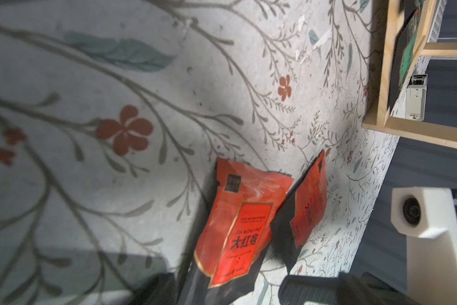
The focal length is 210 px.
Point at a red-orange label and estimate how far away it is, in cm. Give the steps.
Location: (244, 239)
Endpoints: (227, 281), (258, 203)
Size in the image = √((258 - 227)² + (281 - 203)²) = 84 px
True size ≈ 4.8 cm
Depth = focal length · true size / size in the image = 210 · 4.8 / 84 = 12.0 cm
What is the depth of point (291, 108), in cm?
13.7
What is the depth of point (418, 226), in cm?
14.4
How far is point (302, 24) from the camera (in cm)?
12.1
